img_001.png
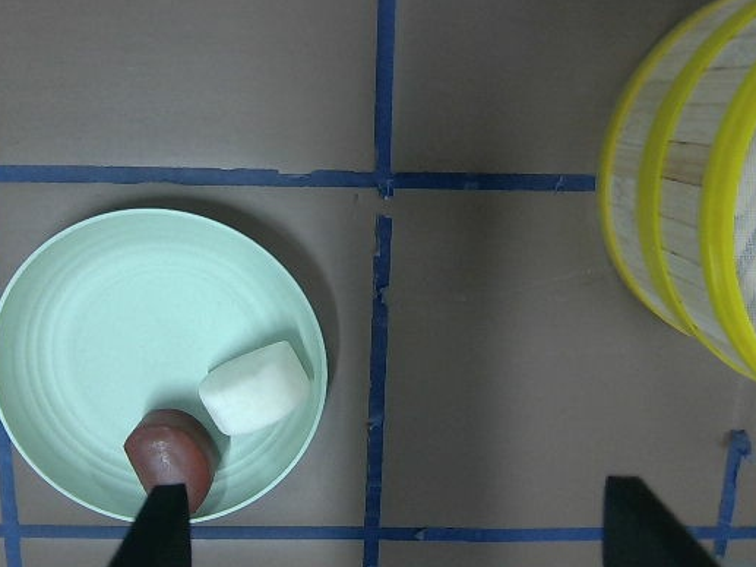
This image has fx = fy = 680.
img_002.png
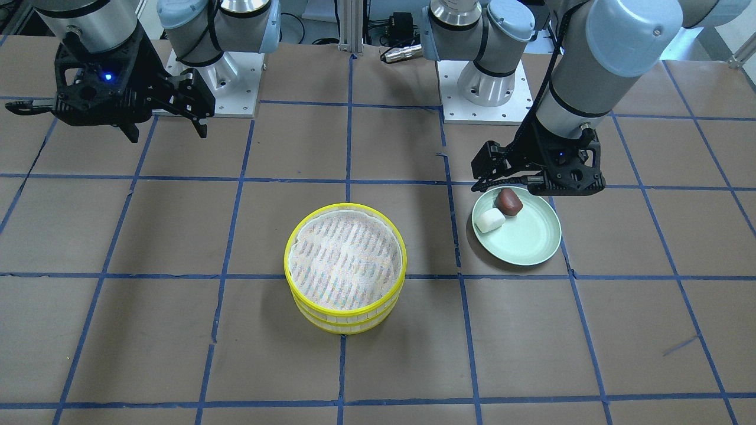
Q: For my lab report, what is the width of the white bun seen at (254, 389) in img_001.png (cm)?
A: 5.9cm
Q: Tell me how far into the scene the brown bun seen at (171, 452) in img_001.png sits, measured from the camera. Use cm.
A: 39.6cm
